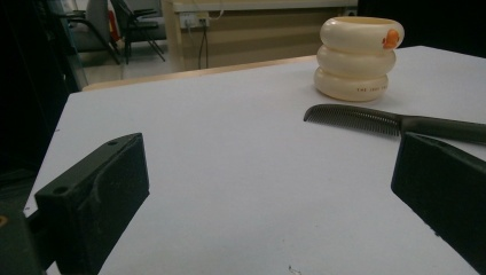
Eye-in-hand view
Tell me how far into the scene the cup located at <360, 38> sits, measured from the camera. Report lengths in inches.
About 12 inches.
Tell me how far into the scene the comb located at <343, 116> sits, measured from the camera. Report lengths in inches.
About 12 inches.
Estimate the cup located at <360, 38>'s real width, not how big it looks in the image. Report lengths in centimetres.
About 10 centimetres.
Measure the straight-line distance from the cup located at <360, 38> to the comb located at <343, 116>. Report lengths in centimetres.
About 10 centimetres.
